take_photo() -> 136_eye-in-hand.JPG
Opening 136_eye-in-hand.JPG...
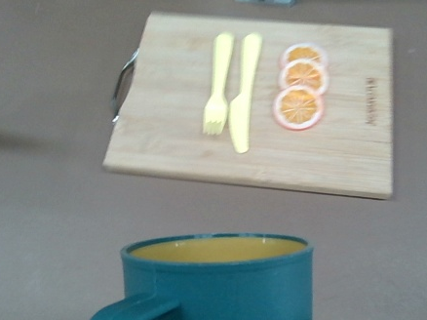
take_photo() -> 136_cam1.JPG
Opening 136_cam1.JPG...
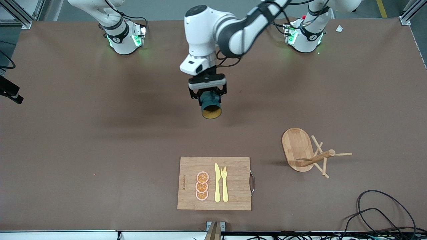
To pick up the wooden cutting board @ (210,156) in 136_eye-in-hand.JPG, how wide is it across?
I'd say 32.1 cm.
